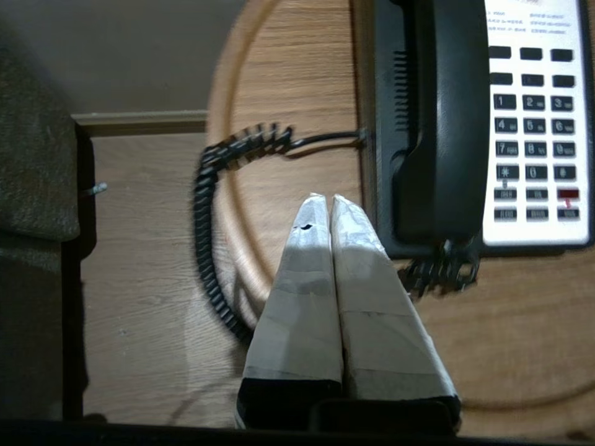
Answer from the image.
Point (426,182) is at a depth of 231 mm.
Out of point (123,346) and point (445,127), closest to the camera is point (445,127).
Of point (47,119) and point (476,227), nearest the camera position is point (476,227).
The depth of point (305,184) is 285 mm.
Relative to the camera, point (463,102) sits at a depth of 222 mm.
